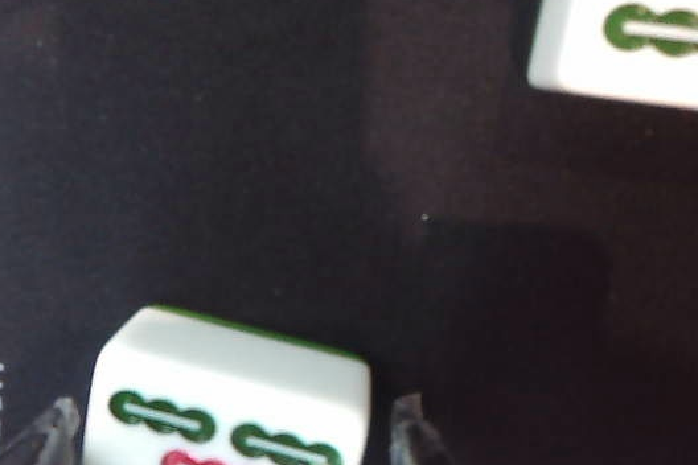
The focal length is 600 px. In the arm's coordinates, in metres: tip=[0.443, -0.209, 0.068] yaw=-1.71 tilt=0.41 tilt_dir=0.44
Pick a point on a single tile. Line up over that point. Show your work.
Single tile: pixel (229, 423)
Where the gripper would land: (227, 434)
Gap right in the image ≈ 0.001 m
Gap up in the image ≈ 0.003 m
Image right, in the arm's axes = (cos(yaw), sin(yaw)) = (cos(-1.71), sin(-1.71)) = (-0.139, -0.990)
Image up, in the arm's axes = (-sin(yaw), cos(yaw)) = (0.990, -0.139)
Move = gap right · image right + gap up · image up = 0.001 · (-0.139, -0.990) + 0.003 · (0.990, -0.139) = (0.003, -0.001) m
New position = tip + move = (0.443, -0.209) + (0.003, -0.001) = (0.446, -0.210) m
Distance to move = √(0.003² + (-0.001)²) = 0.003 m
Lined up already (within 0.02 m)? 0.003 < 0.02, so yes
